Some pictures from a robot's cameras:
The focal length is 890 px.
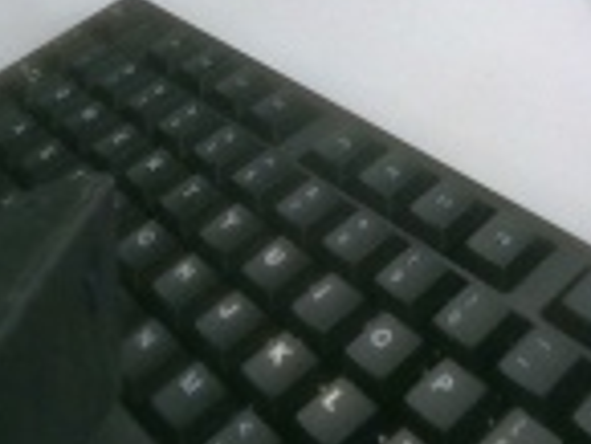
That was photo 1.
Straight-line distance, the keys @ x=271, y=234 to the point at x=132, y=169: 5.3 centimeters.
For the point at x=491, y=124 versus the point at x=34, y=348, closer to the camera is the point at x=34, y=348.
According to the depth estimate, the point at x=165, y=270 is 23.0 centimeters from the camera.
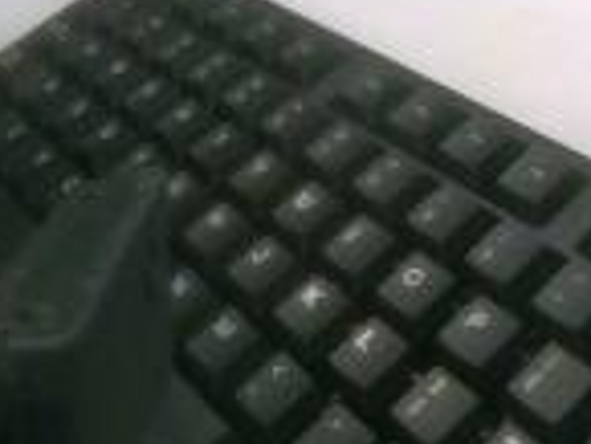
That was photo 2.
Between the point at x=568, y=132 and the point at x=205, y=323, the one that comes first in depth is the point at x=205, y=323.
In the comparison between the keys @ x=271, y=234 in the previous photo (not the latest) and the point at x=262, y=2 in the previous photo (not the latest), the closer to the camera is the keys @ x=271, y=234 in the previous photo (not the latest).
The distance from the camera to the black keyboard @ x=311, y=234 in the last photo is 21.6 centimeters.
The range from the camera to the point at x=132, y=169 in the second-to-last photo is 26.0 centimeters.
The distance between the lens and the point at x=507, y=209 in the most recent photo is 20.9 centimeters.
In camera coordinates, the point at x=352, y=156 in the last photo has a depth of 22.8 centimeters.
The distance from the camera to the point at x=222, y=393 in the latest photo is 19.7 centimeters.
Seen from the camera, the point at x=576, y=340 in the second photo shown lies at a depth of 18.0 centimeters.
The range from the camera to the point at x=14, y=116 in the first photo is 29.2 centimeters.
